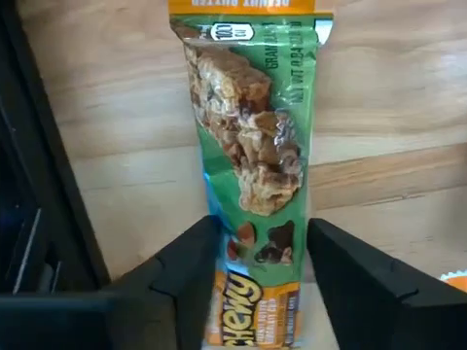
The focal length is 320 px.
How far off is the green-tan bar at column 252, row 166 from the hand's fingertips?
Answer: Estimated at 1.2 in.
